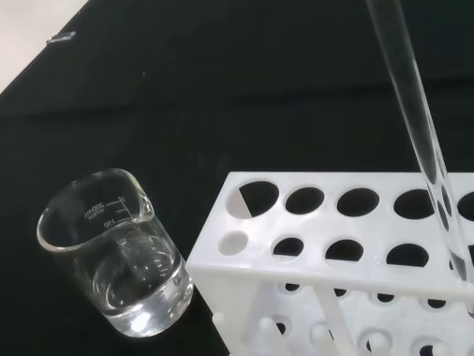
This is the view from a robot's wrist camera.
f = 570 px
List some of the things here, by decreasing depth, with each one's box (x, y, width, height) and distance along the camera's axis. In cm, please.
small clear plastic object: [46, 31, 31, 14], 84.2 cm
clear glass beaker: [37, 169, 156, 168], 39.8 cm

